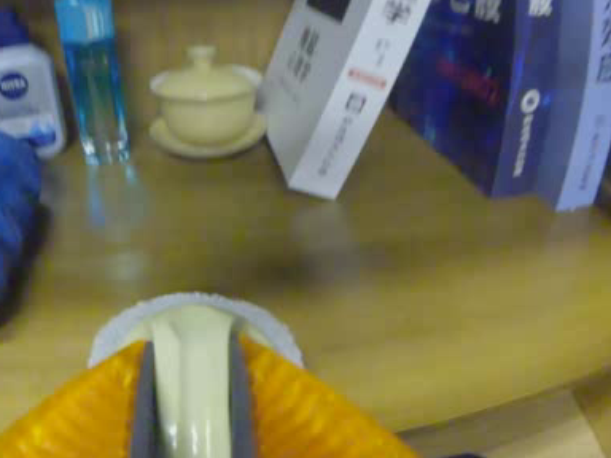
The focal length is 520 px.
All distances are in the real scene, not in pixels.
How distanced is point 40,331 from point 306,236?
0.148m

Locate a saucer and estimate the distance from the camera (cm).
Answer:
[194, 151], 34.3 cm

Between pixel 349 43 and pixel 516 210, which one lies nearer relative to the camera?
pixel 349 43

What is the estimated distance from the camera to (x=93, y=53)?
0.999 feet

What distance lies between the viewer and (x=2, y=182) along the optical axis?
0.230 metres

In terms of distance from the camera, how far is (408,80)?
40.2cm

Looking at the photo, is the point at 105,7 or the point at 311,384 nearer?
the point at 311,384

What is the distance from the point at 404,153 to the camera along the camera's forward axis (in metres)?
0.379

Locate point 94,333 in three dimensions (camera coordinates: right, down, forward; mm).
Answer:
(-89, 55, 212)

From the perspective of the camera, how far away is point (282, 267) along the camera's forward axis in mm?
261

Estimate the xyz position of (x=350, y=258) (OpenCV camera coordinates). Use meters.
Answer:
(0.024, 0.018, 0.270)

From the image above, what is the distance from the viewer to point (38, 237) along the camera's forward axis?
270mm

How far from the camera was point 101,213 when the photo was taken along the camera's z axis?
0.973 ft

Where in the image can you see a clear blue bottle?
[93,72]

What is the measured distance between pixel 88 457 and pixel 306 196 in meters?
0.250

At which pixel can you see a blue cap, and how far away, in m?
[7, 29], 0.298 m

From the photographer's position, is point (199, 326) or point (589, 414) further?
point (589, 414)

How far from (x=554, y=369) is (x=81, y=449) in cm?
18.5

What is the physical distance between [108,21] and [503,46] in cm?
25.3

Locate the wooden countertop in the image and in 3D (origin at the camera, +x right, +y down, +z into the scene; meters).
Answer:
(436,302), at (0.062, 0.041, 0.239)

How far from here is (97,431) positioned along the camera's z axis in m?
0.097
